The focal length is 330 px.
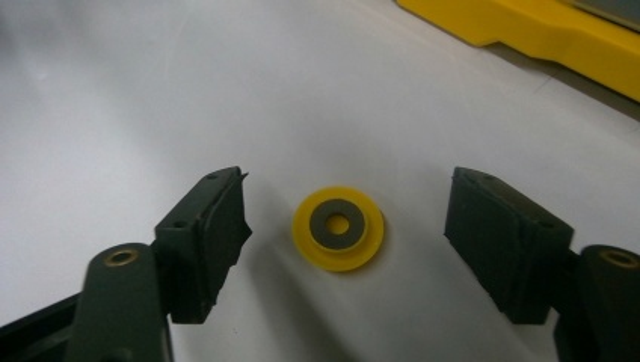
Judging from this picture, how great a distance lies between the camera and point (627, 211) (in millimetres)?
110

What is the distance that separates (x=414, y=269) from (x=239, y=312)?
56 mm

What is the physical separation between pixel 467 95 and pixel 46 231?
17.2 centimetres

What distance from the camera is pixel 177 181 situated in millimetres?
125

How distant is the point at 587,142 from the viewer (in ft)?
0.408

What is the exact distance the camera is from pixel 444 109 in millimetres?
137

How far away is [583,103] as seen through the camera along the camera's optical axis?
0.134 metres

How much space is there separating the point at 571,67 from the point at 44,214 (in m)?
0.211

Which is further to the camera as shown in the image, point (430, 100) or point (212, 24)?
point (212, 24)

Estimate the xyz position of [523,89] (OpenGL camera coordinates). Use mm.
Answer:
(87, 39, -140)

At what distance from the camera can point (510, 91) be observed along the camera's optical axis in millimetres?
140

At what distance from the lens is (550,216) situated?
6.7cm

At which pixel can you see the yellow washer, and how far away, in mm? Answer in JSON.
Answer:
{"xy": [340, 227], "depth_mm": 106}

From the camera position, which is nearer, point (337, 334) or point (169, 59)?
point (337, 334)

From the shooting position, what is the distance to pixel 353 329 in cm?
9.5

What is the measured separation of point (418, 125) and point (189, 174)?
0.093 m

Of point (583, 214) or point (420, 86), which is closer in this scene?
point (583, 214)

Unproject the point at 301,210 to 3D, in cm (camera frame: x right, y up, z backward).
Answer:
(-0.6, -1.0, -10.9)
